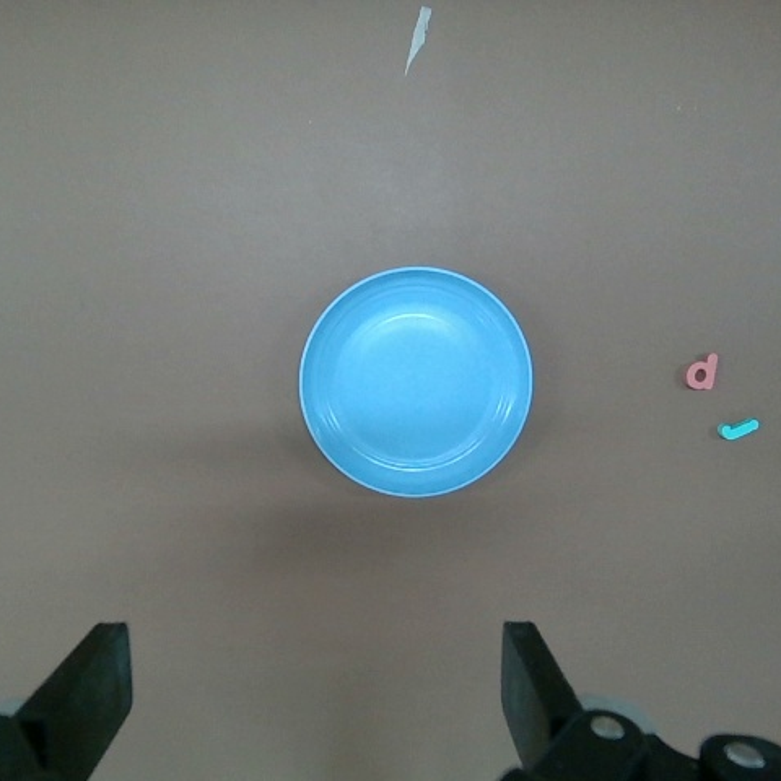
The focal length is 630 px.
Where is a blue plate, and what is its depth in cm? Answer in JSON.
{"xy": [415, 383], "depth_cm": 55.3}
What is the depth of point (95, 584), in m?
0.587
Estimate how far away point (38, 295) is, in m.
0.546
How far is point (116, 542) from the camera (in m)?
0.580
